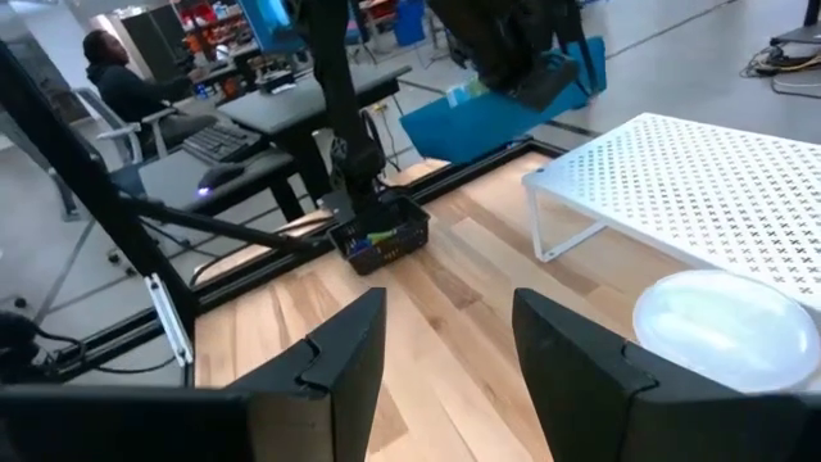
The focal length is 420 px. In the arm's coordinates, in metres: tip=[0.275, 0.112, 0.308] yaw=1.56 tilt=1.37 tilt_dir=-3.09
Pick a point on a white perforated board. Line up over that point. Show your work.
White perforated board: at (708, 186)
Going straight down, the gripper lands: below the image
Error right in the image: about 0.243 m
Error up in the image: about 0.294 m
Image right, in the arm's axes = (cos(yaw), sin(yaw)) = (cos(1.56), sin(1.56)) = (0.011, 1.000)
Image up, in the arm's axes = (-sin(yaw), cos(yaw)) = (-1.000, 0.011)
Move = error right * image right + error up * image up = 0.243 * (0.011, 1.000) + 0.294 * (-1.000, 0.011) = (-0.291, 0.246) m
New position = tip + move = (0.275, 0.112) + (-0.291, 0.246) = (-0.016, 0.358) m
Length of the move = sqrt((-0.291)^2 + 0.246^2) = 0.381 m
Lined up before the move (within 0.02 m)? 0.381 >= 0.02, so no
